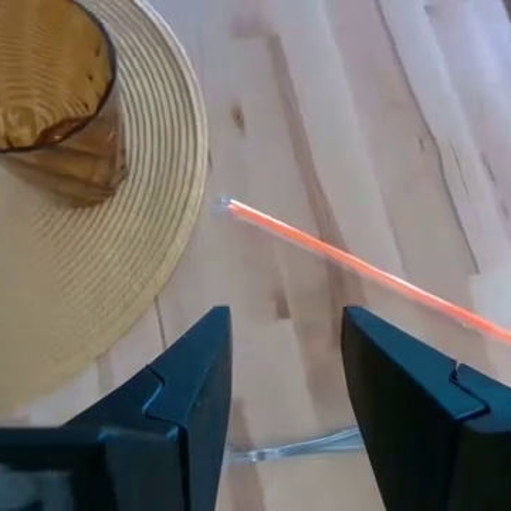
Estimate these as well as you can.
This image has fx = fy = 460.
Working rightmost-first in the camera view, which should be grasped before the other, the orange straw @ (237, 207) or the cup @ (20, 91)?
The orange straw

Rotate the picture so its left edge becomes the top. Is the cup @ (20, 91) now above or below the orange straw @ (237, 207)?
Above

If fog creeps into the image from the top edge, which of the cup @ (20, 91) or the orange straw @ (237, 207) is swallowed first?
The cup

